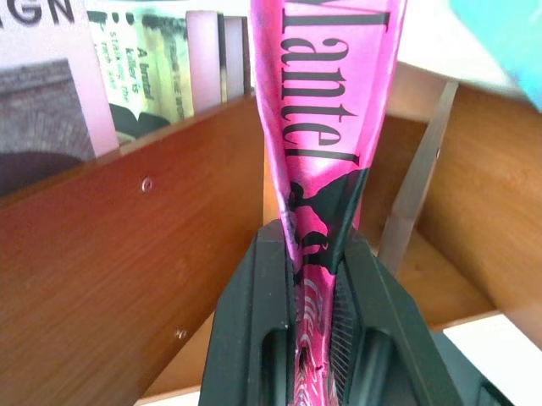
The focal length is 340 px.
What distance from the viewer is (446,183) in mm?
344

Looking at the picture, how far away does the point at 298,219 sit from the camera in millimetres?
72

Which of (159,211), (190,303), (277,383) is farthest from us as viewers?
(190,303)

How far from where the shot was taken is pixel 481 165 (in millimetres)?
299

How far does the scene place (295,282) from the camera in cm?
7.4

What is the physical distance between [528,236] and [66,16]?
33.5 centimetres

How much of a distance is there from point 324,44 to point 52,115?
0.13 meters

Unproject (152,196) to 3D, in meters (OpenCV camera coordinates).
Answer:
(-0.070, -0.005, 0.198)

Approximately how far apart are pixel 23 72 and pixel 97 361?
6.46 inches

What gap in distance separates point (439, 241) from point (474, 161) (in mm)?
100

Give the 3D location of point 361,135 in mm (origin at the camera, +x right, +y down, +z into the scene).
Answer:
(18, -14, 68)

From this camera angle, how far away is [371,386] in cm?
6.5

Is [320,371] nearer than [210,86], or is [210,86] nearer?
[320,371]

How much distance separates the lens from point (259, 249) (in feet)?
0.24

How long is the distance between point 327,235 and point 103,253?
0.15 m

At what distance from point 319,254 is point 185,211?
171mm

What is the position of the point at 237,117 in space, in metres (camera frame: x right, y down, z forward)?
(-0.025, -0.065, 0.248)

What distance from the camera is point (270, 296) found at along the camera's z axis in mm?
64

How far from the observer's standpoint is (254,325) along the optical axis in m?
0.06

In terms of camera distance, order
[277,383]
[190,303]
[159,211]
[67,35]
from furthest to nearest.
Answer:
1. [190,303]
2. [159,211]
3. [67,35]
4. [277,383]

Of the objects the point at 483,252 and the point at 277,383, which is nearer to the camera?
the point at 277,383

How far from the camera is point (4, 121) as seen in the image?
12.8cm

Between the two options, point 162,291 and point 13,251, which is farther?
point 162,291
